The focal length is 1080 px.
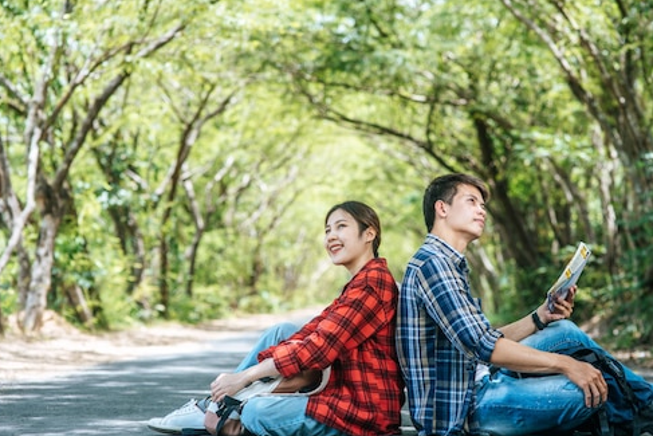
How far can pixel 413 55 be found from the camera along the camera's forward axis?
1983cm

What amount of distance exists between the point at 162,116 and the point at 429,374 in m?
21.5

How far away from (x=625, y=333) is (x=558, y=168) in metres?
5.96

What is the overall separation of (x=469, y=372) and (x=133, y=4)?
12.2 meters

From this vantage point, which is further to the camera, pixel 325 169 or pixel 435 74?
pixel 325 169

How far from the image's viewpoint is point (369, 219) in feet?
19.0

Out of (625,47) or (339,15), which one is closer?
(625,47)

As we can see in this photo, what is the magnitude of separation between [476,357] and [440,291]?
371mm

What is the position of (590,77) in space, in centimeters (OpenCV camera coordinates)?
(414, -221, 1685)

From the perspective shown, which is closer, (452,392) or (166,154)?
(452,392)

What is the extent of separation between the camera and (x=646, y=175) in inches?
599

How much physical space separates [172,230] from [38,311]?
12.5 m

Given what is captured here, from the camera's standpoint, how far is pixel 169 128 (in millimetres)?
28392

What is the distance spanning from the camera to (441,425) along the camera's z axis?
560 centimetres

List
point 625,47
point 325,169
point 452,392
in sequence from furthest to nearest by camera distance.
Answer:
point 325,169, point 625,47, point 452,392

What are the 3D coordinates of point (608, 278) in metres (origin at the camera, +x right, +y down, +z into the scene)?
(4.71, 1.01, 17.99)

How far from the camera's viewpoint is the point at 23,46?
16710 mm

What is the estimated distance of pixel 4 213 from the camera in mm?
18315

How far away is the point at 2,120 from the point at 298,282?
4455 cm

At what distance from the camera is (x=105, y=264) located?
20.8 meters

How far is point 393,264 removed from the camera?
206ft

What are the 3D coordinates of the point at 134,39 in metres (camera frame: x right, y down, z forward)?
(-2.94, -2.74, 16.68)

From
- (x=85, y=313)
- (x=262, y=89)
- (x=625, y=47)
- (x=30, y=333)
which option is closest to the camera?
(x=625, y=47)
